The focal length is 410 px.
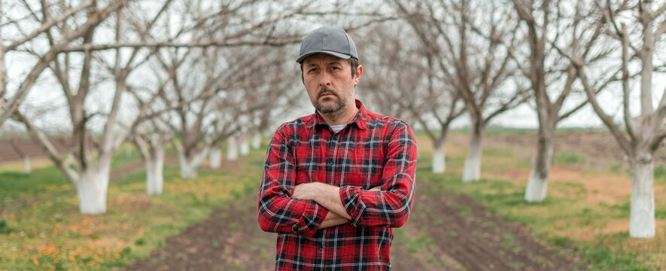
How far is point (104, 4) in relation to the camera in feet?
23.7

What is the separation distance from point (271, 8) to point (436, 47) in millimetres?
6853

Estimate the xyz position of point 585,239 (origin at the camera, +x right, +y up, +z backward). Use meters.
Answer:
(4.96, -2.05, -8.02)

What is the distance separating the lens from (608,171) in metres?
17.4

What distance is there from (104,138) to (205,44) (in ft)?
19.3

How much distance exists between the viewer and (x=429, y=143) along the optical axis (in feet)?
168

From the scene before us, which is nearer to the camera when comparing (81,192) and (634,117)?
(634,117)

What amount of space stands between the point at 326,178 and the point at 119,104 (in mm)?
9230

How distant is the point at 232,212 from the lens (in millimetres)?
12523

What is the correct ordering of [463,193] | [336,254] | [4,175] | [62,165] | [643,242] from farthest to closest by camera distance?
[4,175] > [463,193] > [62,165] > [643,242] > [336,254]

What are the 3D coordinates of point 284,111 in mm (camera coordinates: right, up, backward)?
(-2643, 1342, -22359)

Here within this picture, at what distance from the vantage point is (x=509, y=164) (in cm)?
2417

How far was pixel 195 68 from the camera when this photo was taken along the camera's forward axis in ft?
52.4

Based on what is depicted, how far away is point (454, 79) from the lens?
51.1ft

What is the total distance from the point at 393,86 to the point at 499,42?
11.9 metres

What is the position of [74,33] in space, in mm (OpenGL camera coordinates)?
(-3687, 1457, -5820)

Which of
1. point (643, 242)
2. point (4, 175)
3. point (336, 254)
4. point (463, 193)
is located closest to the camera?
point (336, 254)

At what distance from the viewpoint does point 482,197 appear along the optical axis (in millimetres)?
13414

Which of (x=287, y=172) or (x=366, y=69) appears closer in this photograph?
(x=287, y=172)

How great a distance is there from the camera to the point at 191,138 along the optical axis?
16.7 m

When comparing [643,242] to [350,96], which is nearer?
[350,96]

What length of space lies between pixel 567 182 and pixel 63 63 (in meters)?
15.9

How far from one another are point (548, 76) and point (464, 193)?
16.4 ft
